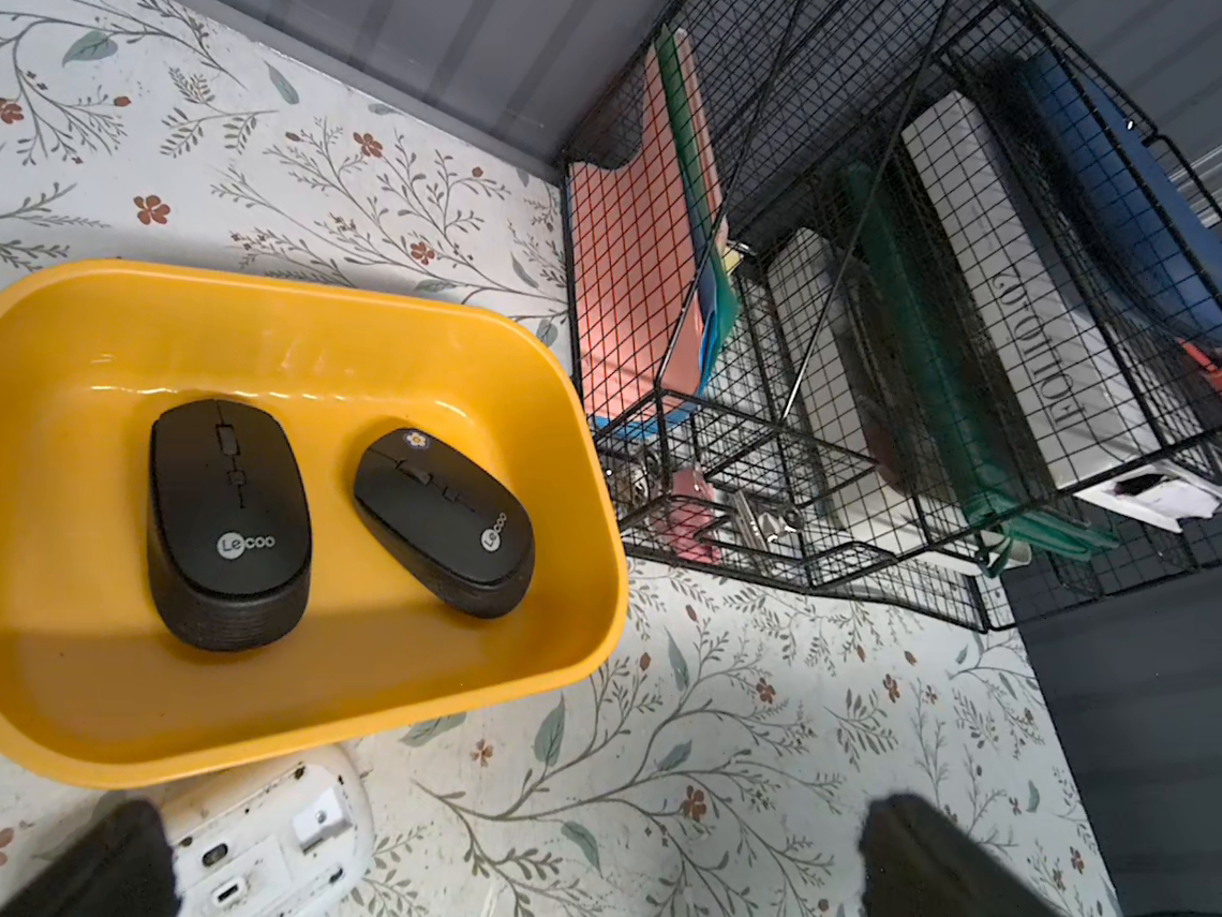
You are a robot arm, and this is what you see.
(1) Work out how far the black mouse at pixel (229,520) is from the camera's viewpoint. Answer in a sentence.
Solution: The black mouse at pixel (229,520) appears at a camera distance of 270 mm.
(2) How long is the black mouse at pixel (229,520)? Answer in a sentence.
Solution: The estimated length of the black mouse at pixel (229,520) is 95 mm.
